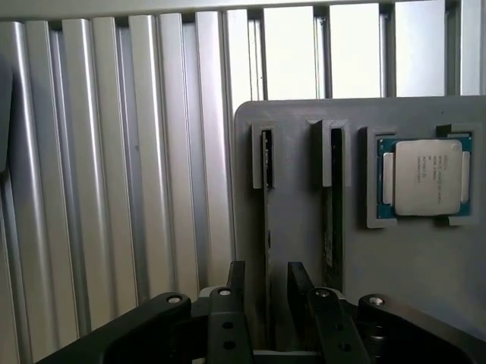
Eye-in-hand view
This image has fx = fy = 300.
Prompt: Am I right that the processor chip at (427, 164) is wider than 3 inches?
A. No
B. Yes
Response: A

